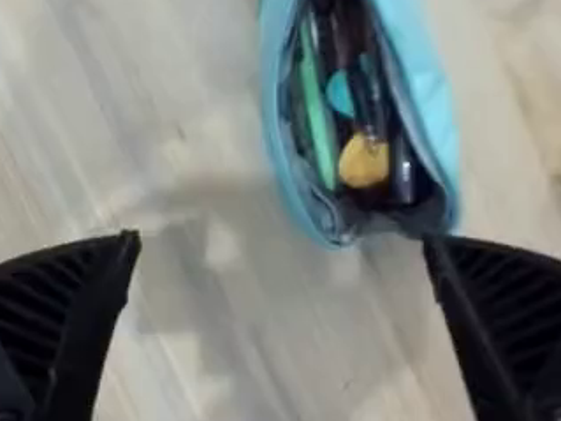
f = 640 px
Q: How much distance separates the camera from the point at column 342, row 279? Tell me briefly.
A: Its depth is about 0.436 m.
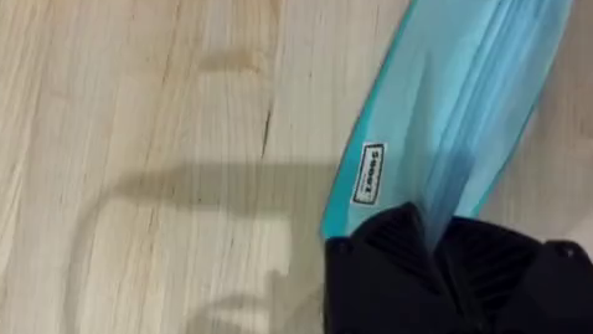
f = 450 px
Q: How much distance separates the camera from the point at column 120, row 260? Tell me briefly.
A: Its depth is about 0.268 m.
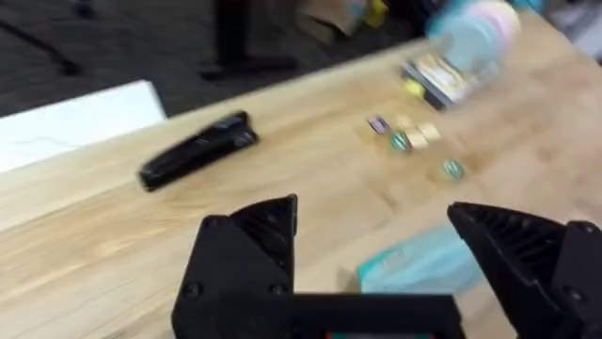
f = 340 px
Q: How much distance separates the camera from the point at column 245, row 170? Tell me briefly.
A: Its depth is about 0.512 m.
